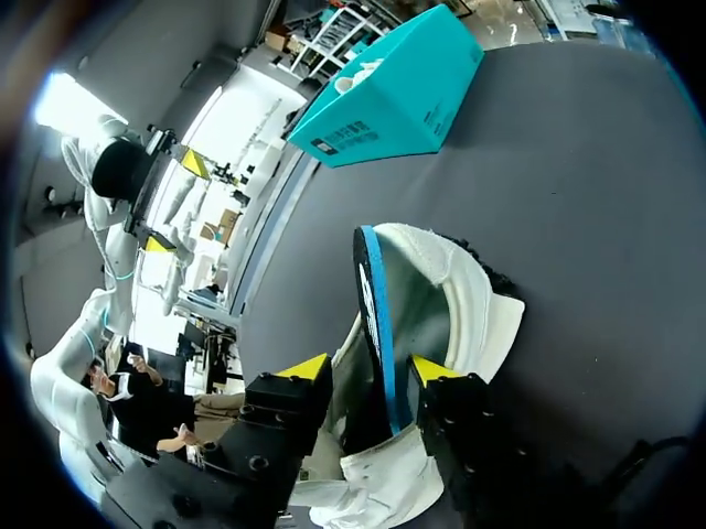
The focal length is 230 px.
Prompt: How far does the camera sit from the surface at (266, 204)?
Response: 119.1 cm.

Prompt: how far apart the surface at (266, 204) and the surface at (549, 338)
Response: 135.8 cm.

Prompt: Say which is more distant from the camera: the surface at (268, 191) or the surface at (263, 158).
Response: The surface at (263, 158).

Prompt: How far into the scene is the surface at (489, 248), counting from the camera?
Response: 18.6 cm.

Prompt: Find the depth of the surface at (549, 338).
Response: 12.4 cm.

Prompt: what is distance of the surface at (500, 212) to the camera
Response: 18.6 cm.

